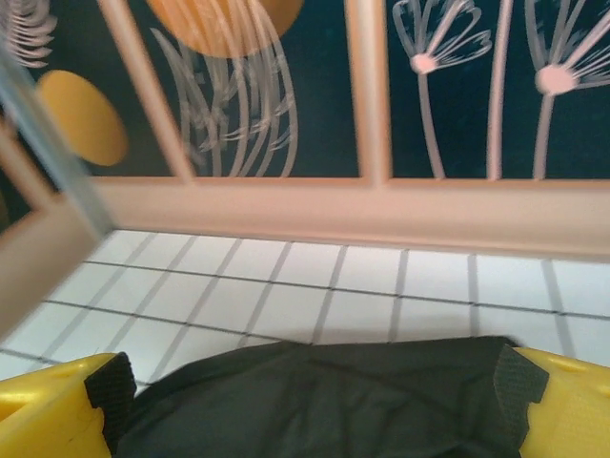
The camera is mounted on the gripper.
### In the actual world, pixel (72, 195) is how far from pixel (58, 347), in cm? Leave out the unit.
33.5

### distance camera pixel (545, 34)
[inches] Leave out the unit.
16.0

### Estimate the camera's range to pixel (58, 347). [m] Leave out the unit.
0.573

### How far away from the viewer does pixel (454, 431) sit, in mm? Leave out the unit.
326

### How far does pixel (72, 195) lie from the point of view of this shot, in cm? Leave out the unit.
76.7

